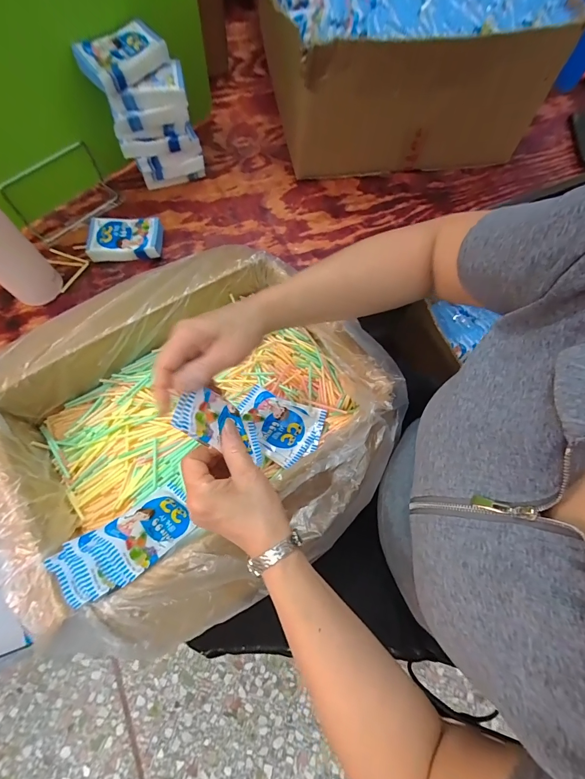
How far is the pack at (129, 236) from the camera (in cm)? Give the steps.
Edges: (86, 241), (163, 240)
True span ≈ 12.3 cm
Apparent span = √((163 - 86)² + (241 - 240)²) = 77 px
Focal length ≈ 350 px
Distance = focal length · true span / apparent span = 350 · 12.3 / 77 = 55.9 cm
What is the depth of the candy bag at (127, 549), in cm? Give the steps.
Edges: (57, 585), (187, 510)
True span ≈ 15.6 cm
Apparent span = √((187 - 57)² + (585 - 510)²) = 150 px
Distance = focal length · true span / apparent span = 350 · 15.6 / 150 = 36.4 cm
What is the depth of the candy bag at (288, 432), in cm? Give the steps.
Edges: (237, 408), (320, 439)
True span ≈ 11.4 cm
Apparent span = √((320 - 237)² + (439 - 408)²) = 89 px
Distance = focal length · true span / apparent span = 350 · 11.4 / 89 = 44.8 cm
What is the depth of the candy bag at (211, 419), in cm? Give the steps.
Edges: (173, 410), (263, 458)
True span ≈ 9.6 cm
Apparent span = √((263 - 173)² + (458 - 410)²) = 102 px
Distance = focal length · true span / apparent span = 350 · 9.6 / 102 = 32.9 cm
